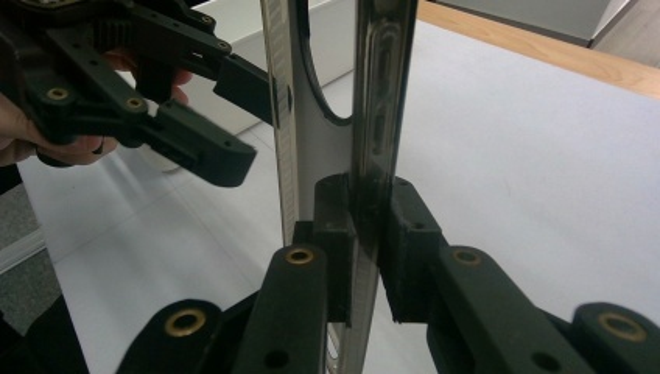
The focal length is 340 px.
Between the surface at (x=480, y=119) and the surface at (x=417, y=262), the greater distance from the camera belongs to the surface at (x=480, y=119).
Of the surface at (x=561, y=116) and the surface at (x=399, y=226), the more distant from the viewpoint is the surface at (x=561, y=116).
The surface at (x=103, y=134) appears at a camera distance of 12.7cm.
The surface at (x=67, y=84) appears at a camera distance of 12.5cm.
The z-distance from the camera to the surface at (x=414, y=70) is 39.3cm.
